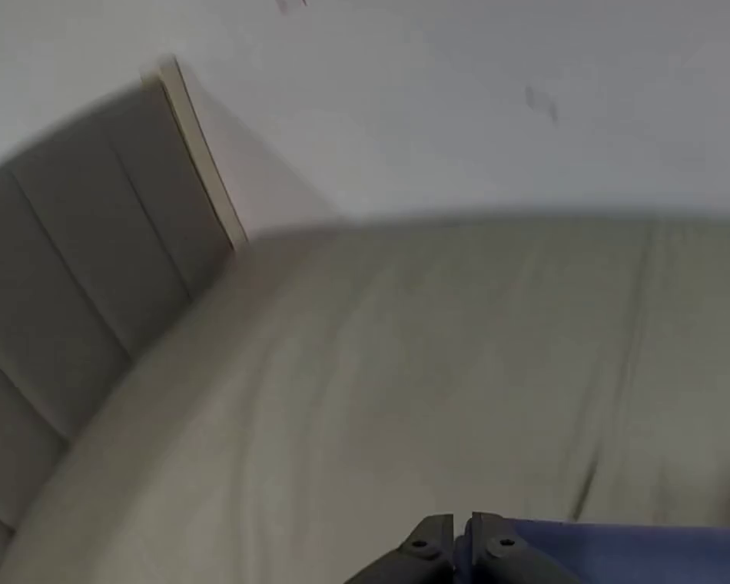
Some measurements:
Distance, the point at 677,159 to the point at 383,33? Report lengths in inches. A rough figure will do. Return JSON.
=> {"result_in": 17}
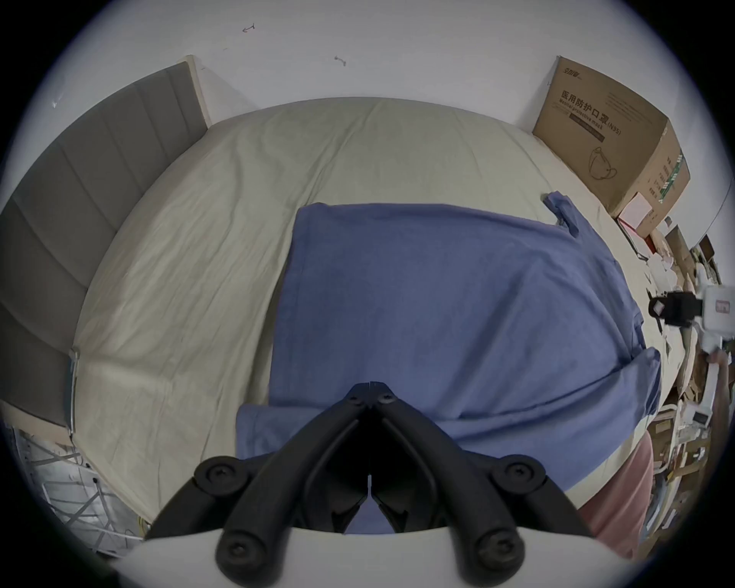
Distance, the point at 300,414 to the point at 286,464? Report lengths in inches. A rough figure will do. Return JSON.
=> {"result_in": 5}
